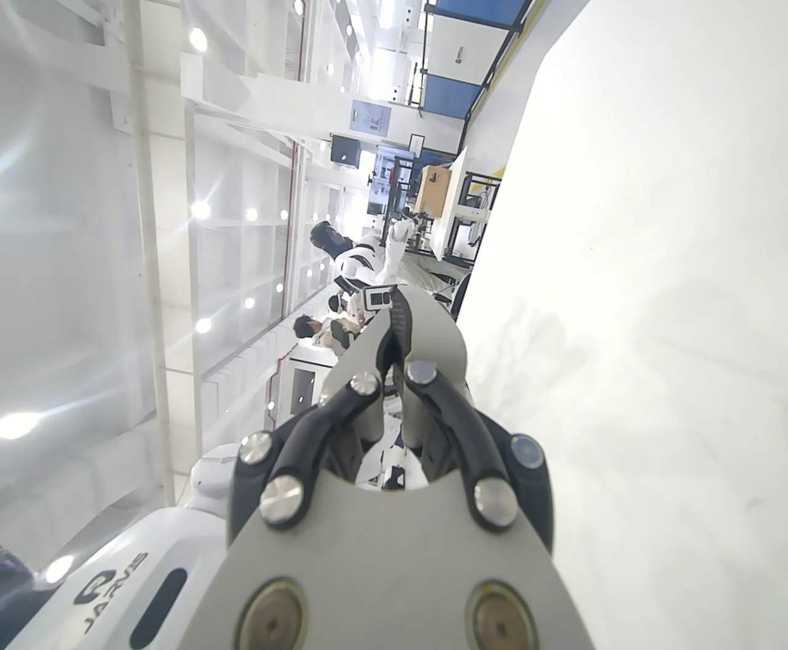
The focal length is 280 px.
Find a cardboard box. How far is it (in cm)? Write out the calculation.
Location: (433, 188)
Endpoints: (427, 213), (438, 166)
Span in pixels = sqrt((438 - 427)^2 + (213 - 166)^2) = 48 px
Real span: about 26.7 cm
Depth = focal length * real span / span in pixels = 280 * 26.7 / 48 = 155.8 cm
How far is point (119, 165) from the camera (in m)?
2.413
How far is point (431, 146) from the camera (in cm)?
446.5
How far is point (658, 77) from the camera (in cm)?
21.8
